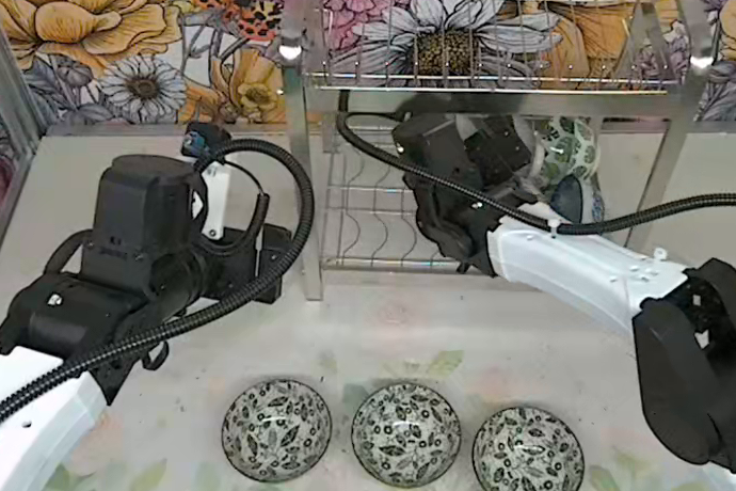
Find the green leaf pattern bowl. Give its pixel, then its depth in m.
(562, 143), 1.141 m
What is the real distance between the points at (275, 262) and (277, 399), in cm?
28.2
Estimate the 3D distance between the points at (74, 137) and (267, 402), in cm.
57.5
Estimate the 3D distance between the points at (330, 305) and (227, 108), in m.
0.38
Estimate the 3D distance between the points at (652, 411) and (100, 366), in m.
0.40
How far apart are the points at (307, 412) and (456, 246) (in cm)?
29.4
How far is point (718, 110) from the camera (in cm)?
127.4
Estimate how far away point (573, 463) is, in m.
0.86
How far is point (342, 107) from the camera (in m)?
0.80
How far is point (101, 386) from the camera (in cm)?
50.7
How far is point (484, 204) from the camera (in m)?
0.75
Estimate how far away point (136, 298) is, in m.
0.53
